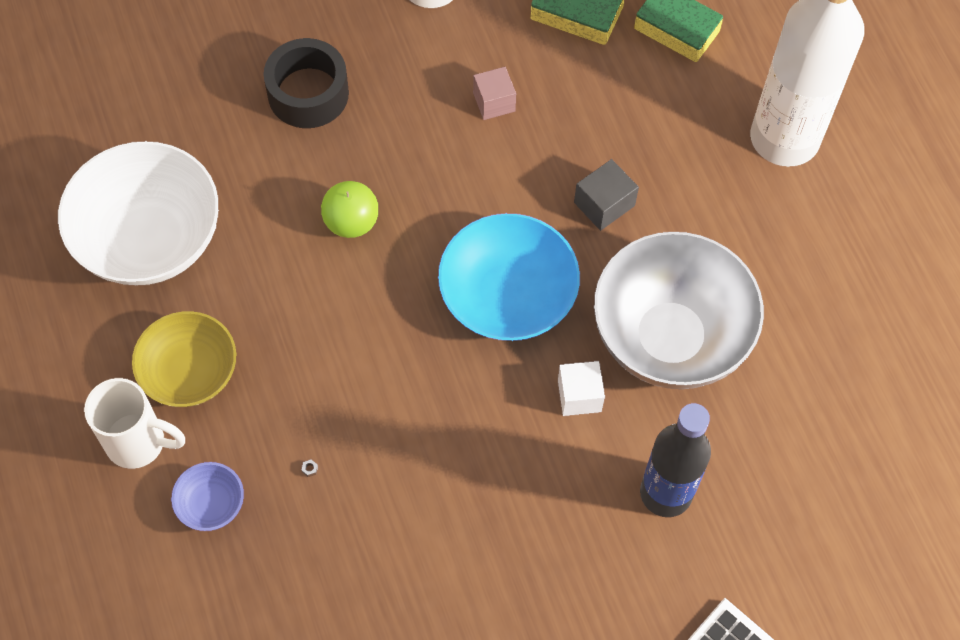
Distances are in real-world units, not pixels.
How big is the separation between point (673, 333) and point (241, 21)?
695 mm

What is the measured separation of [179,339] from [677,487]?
0.606 metres

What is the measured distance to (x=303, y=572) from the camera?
171.9cm

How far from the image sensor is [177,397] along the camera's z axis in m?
1.795

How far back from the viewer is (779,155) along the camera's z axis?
6.311 feet

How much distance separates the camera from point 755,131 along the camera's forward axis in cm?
193.3

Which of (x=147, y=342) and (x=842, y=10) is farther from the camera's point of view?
(x=147, y=342)

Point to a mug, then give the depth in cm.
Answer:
(122, 413), 177.9 cm

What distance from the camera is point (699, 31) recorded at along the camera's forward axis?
1985 millimetres

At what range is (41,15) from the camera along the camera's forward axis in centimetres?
202.4

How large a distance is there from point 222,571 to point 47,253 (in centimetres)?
45.7

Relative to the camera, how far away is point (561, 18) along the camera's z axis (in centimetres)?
200.0

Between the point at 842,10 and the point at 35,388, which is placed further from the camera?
the point at 35,388

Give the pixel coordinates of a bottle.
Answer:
(677, 463)

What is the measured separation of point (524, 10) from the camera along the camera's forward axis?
2.036 metres

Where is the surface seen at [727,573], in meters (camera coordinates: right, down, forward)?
(0.273, 0.279, 1.724)

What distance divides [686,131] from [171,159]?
63.7cm

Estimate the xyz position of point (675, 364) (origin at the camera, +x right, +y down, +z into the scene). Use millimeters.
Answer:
(228, 52, 1823)
